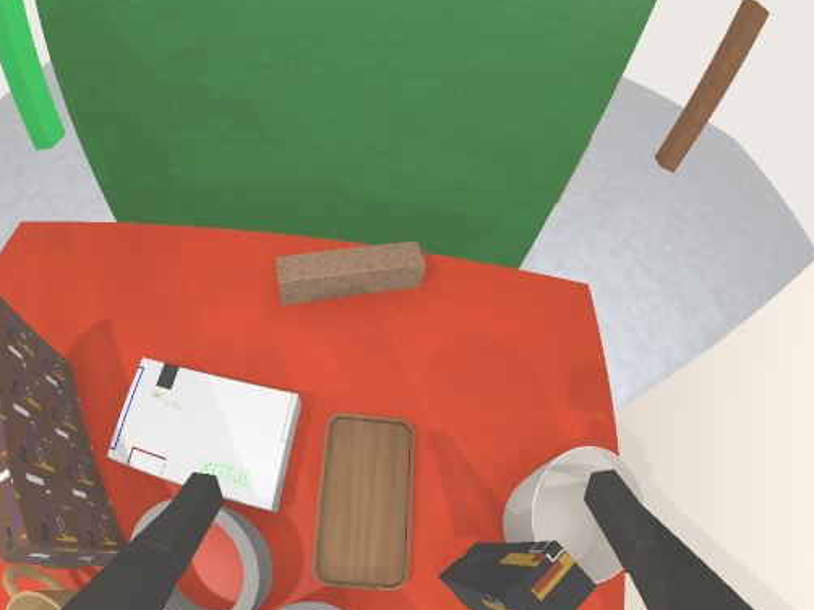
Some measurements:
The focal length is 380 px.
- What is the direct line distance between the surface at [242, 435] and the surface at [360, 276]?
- 17.2 cm
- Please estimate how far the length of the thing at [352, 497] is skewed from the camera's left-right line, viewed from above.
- 88°
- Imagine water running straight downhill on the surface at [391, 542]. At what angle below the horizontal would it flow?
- 0°
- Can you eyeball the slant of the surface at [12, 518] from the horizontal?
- 1°
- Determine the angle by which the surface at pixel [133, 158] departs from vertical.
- 0°
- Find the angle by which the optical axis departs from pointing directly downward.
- 36°
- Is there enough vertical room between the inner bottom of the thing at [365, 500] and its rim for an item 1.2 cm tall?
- no
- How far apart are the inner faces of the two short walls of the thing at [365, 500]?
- 13.0 cm
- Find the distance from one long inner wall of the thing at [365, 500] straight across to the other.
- 6.4 cm
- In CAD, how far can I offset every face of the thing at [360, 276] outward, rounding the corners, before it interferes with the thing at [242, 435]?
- 9.1 cm
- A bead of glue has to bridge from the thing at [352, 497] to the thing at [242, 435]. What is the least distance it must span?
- 2.5 cm
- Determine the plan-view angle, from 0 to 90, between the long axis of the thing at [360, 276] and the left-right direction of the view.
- 15°
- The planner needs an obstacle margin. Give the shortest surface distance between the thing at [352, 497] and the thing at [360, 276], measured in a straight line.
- 11.6 cm
